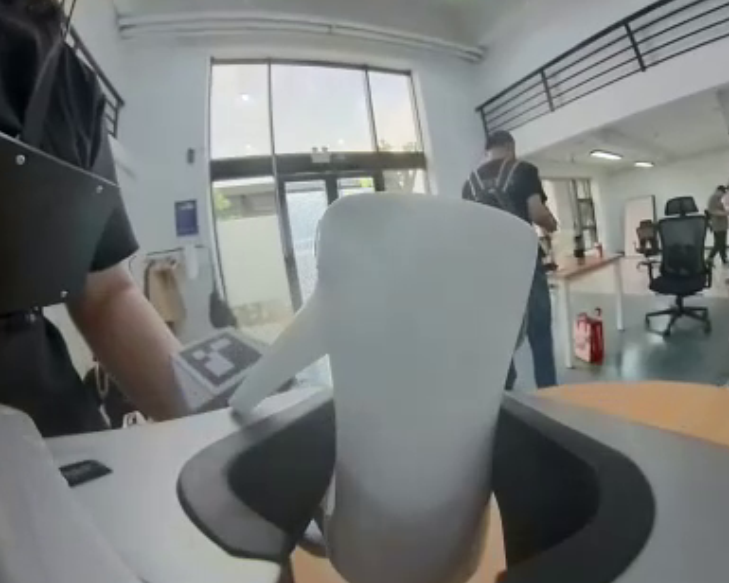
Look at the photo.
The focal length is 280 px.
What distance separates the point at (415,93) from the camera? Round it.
5.62m.
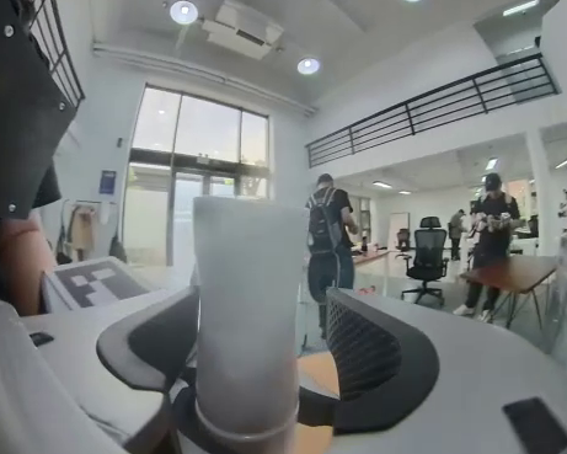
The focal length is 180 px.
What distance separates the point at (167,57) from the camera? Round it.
3.22m.
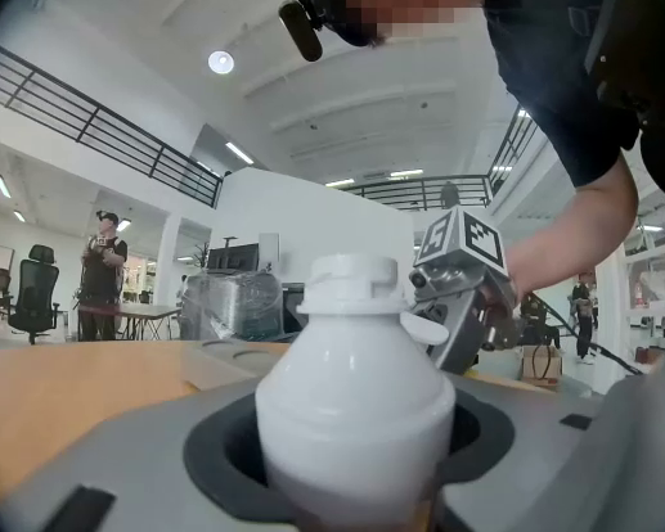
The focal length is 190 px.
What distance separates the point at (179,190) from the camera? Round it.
4.40m.
